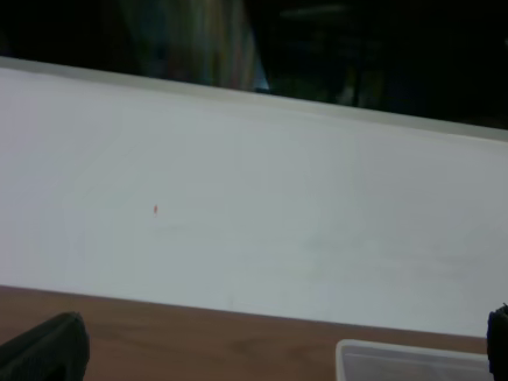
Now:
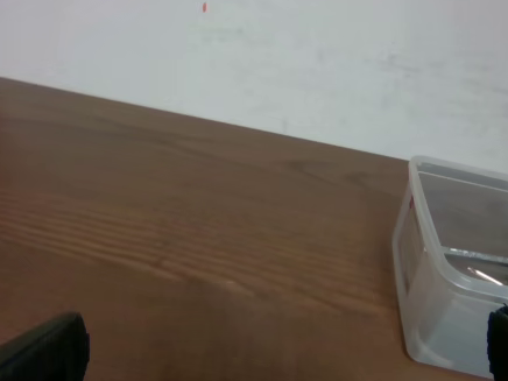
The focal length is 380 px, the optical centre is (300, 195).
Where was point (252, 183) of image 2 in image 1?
[198, 373]
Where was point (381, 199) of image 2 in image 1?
[323, 374]
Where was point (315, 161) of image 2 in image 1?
[260, 338]
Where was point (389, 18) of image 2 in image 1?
[313, 210]
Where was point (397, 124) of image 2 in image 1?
[333, 293]
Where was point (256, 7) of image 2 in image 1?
[201, 207]
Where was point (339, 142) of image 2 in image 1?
[283, 314]
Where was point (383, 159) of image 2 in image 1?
[325, 325]
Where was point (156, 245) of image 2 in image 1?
out of view
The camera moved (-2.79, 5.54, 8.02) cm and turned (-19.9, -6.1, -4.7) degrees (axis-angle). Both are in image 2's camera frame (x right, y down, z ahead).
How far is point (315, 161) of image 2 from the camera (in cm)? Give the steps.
In image 1: (260, 338)
Lens distortion: small
With the camera's turn undone = (260, 338) rotated by (19.9, 6.1, 4.7) degrees = (297, 198)
Disparity in y = 198 - 161 = 37 px
Pixels from centre = 198 - 195 = 3 px
Depth = (focal length * move down - pixels from centre * move ahead) / disparity = (380 * 5.54 - 3 * 8.02) / 37 = (2105.2 - 24.06) / 37 = 2081.14 / 37 = 56.2 cm
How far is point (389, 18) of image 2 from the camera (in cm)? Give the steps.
In image 1: (313, 210)
Lens distortion: small
With the camera's turn undone = (313, 210) rotated by (19.9, 6.1, 4.7) degrees = (360, 77)
Disparity in y = 77 - 18 = 59 px
Pixels from centre = 77 - 195 = -118 px
Depth = (focal length * move down - pixels from centre * move ahead) / disparity = (380 * 5.54 - (-118) * 8.02) / 59 = (2105.2 - (-946.36)) / 59 = 3051.56 / 59 = 51.7 cm
